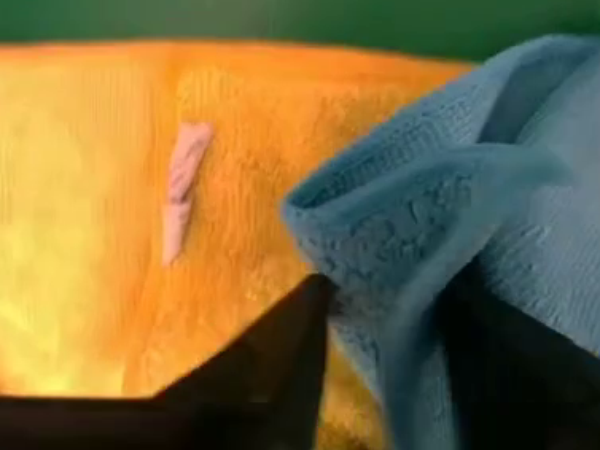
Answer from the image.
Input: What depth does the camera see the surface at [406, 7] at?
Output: 13.0 centimeters or so.
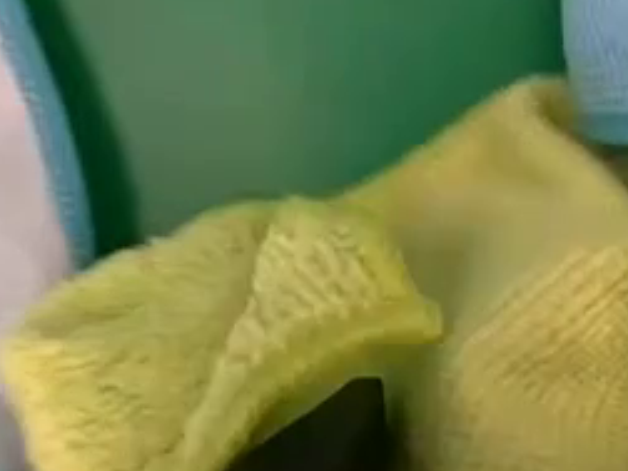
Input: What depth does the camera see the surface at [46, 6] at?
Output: 17.2 centimeters or so.
